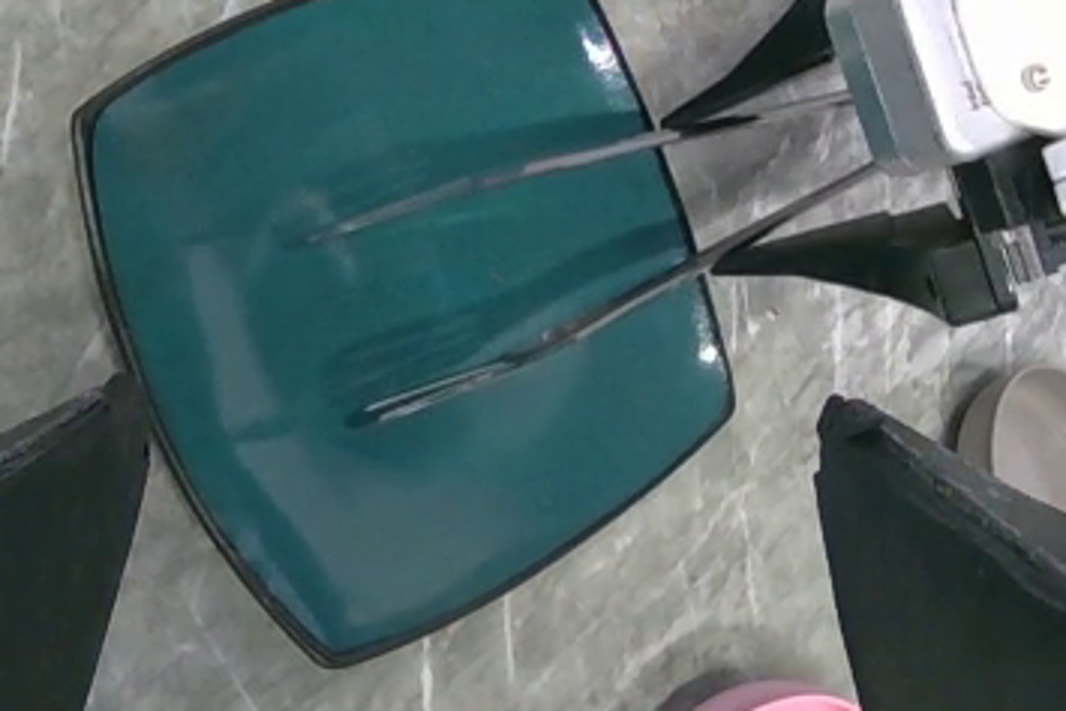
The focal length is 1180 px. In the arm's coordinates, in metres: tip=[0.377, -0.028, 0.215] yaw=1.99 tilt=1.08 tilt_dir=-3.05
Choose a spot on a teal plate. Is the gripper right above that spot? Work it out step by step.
Teal plate: pixel (364, 91)
Spot straight below the gripper: (135, 410)
Offset right in the image ≈ 0.057 m
Offset up in the image ≈ 0.094 m
Image right, in the arm's axes = (cos(yaw), sin(yaw)) = (cos(1.99), sin(1.99)) = (-0.407, 0.913)
Image up, in the arm's axes = (-sin(yaw), cos(yaw)) = (-0.913, -0.407)
Move = offset right × image right + offset up × image up = 0.057 × (-0.407, 0.913) + 0.094 × (-0.913, -0.407) = (-0.109, 0.014) m
New position = tip + move = (0.377, -0.028) + (-0.109, 0.014) = (0.268, -0.014) m
Distance to move = √((-0.109)² + 0.014²) = 0.110 m
Lined up (within 0.02 m)? 0.110 ≥ 0.02, so no
